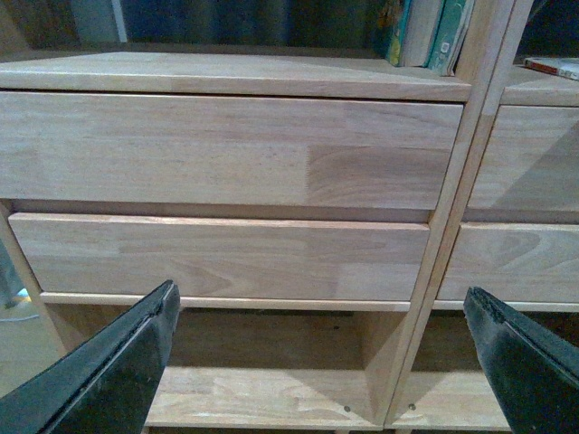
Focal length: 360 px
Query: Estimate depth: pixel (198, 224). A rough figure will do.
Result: about 46 centimeters
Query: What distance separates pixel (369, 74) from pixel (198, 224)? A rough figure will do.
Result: about 27 centimeters
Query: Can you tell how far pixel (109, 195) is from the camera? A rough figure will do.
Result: about 44 centimeters
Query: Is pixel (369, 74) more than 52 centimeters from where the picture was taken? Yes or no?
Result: no
